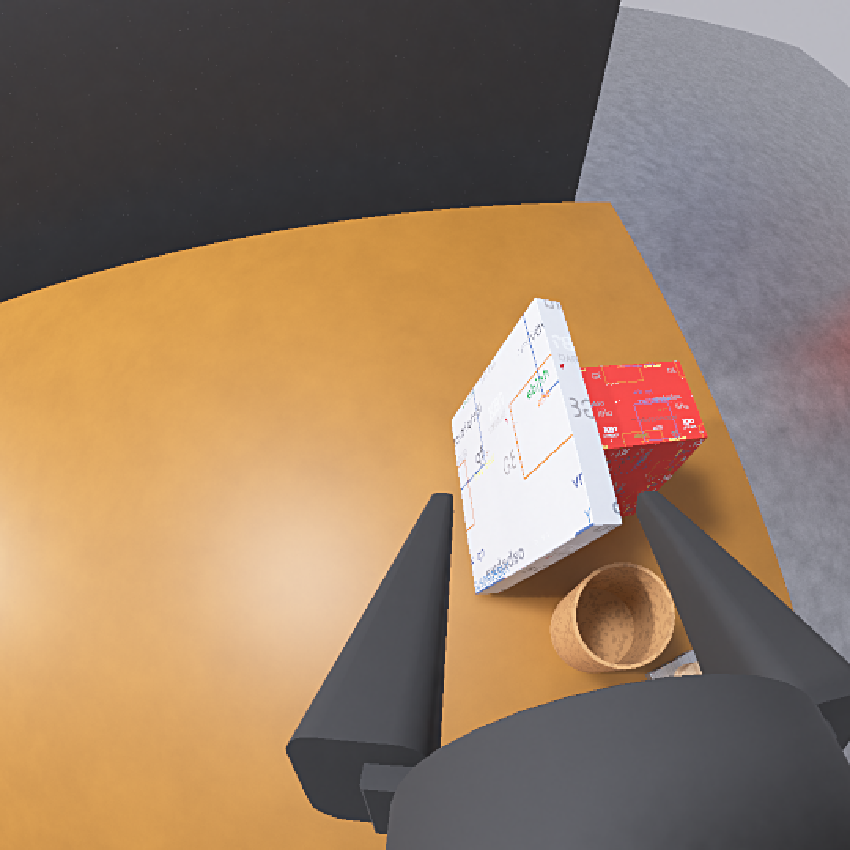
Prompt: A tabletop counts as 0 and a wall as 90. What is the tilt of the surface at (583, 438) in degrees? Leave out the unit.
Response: 18

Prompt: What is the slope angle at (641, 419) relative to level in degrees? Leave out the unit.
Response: 0

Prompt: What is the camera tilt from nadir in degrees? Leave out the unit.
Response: 29

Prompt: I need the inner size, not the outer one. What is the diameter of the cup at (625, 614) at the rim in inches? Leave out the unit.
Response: 2.7

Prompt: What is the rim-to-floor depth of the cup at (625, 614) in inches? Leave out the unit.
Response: 2.8

